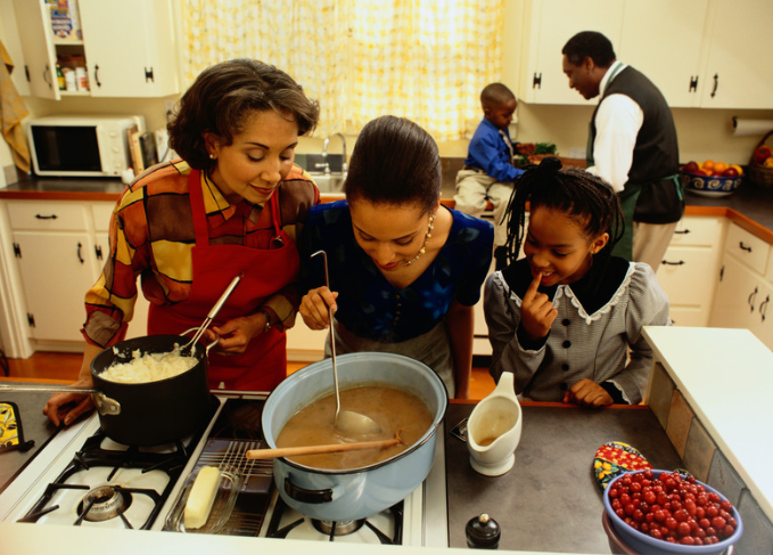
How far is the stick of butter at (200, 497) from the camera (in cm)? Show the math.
Edges: (212, 466), (190, 529)
True size ≈ 9.6 cm
Size in the image = √((212 - 190)² + (529 - 466)²) = 67 px
Focal length ≈ 590 px
Distance = focal length · true size / size in the image = 590 · 9.6 / 67 = 84.5 cm
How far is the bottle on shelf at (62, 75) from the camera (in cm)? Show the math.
Edges: (59, 61), (59, 89)
True size ≈ 14.4 cm
Size in the image = 89 - 61 = 28 px
Distance = focal length · true size / size in the image = 590 · 14.4 / 28 = 303.4 cm
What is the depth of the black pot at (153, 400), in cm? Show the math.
Edges: (94, 397), (215, 397)
True size ≈ 19.6 cm
Size in the image = 215 - 94 = 121 px
Distance = focal length · true size / size in the image = 590 · 19.6 / 121 = 95.6 cm
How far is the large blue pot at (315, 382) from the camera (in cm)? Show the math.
Edges: (261, 417), (443, 417)
True size ≈ 25.3 cm
Size in the image = 443 - 261 = 182 px
Distance = focal length · true size / size in the image = 590 · 25.3 / 182 = 82.0 cm
